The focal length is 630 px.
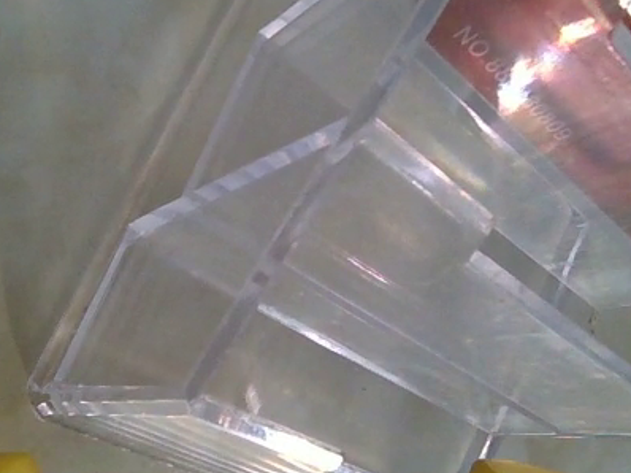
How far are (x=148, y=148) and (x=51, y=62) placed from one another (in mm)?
20

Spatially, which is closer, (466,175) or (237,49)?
(237,49)

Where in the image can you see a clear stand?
(354,303)

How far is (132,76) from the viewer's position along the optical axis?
100 mm

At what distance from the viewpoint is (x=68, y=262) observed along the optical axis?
0.097 metres

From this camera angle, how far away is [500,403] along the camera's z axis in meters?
0.139

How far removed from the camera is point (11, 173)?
0.091 metres

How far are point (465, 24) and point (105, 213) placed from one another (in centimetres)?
6.2

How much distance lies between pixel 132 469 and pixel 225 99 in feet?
0.221

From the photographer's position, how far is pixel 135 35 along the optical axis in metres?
0.100

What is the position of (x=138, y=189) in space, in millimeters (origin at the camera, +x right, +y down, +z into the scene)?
(-30, -8, 102)

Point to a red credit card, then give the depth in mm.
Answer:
(608,97), 97 mm

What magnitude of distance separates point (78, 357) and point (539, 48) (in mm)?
85

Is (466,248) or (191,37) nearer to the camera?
(466,248)

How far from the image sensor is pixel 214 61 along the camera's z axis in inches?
4.24

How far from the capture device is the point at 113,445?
10.4 centimetres

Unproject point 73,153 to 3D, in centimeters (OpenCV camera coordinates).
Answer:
(-3.8, -1.3, 9.6)

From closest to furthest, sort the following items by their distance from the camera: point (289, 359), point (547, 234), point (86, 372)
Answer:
point (86, 372) → point (289, 359) → point (547, 234)

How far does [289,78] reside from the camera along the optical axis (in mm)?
115
